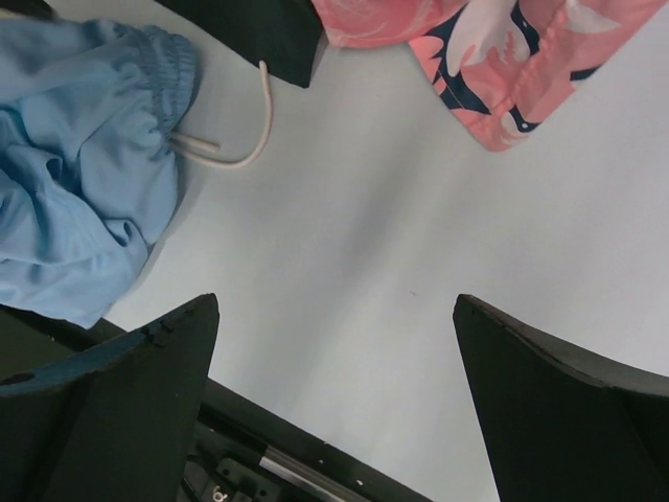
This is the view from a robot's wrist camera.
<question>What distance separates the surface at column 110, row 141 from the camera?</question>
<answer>From where the picture was taken, the surface at column 110, row 141 is about 12.2 inches away.</answer>
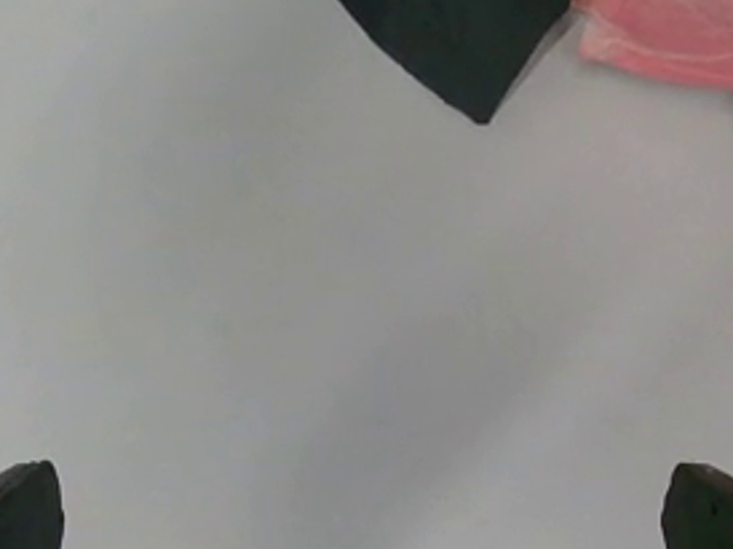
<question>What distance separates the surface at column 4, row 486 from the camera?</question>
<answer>From where the picture was taken, the surface at column 4, row 486 is about 5.1 inches away.</answer>
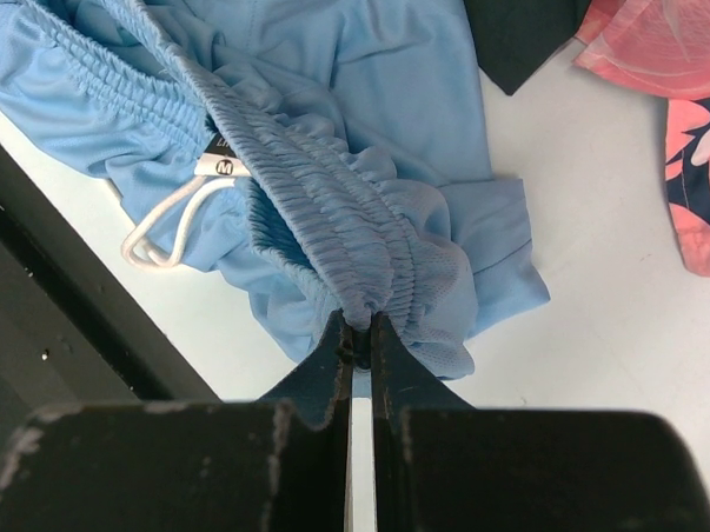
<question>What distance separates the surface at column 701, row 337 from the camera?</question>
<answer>From where the picture was taken, the surface at column 701, row 337 is about 12.2 inches away.</answer>
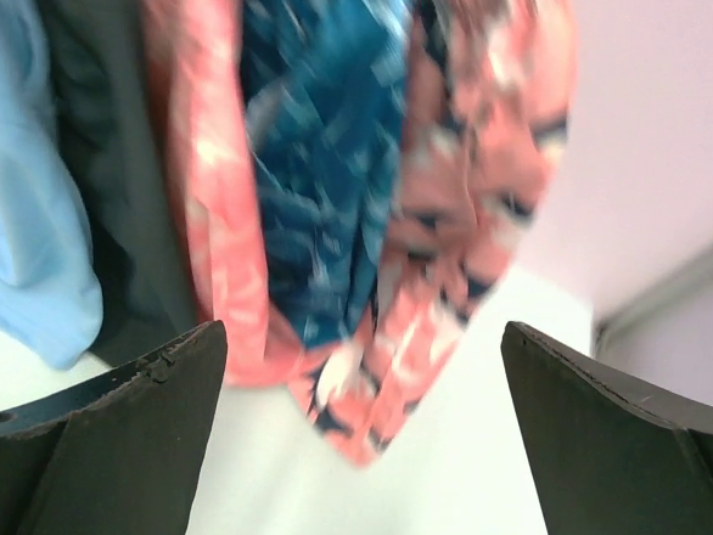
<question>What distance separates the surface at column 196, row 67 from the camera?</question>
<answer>From where the picture was taken, the surface at column 196, row 67 is about 9.9 inches away.</answer>
